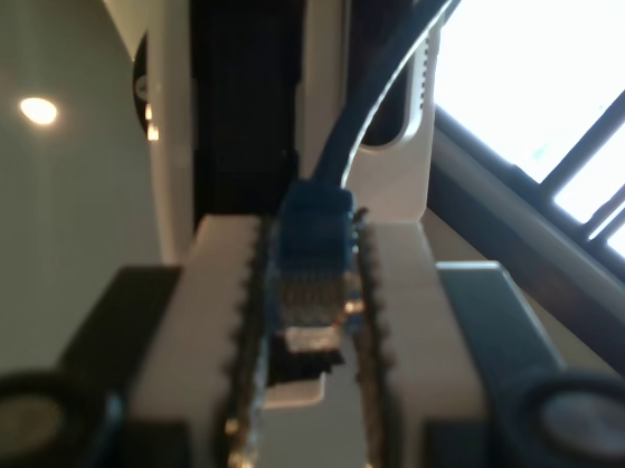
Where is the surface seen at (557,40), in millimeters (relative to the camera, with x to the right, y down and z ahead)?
(784, -618, 2195)

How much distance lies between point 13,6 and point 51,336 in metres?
0.953

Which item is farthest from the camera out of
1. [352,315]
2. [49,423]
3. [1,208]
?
[1,208]

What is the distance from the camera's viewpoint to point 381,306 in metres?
0.090

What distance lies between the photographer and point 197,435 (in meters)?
0.069

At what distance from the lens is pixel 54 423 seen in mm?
65

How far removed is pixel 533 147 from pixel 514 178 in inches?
4.74

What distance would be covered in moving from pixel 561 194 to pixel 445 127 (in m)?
0.448

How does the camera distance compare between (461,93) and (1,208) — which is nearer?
(1,208)

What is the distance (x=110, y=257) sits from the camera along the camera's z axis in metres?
2.083

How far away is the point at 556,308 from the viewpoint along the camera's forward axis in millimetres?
2265

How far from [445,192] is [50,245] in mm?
1251

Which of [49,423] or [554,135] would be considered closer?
[49,423]

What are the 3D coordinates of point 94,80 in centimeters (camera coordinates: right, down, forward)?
(-67.0, -47.0, 212.4)

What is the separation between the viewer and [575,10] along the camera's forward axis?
2.156 m

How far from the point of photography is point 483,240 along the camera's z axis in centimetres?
229.4

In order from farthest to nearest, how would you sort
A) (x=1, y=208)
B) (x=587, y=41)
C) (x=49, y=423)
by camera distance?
(x=587, y=41)
(x=1, y=208)
(x=49, y=423)

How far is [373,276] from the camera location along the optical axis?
9.8 cm

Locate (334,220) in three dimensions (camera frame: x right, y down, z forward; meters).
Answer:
(0.004, -0.002, 0.116)

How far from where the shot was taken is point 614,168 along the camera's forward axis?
2.225m

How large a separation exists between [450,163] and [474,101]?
0.259 metres

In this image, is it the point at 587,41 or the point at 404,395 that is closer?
the point at 404,395

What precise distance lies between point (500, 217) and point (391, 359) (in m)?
2.216
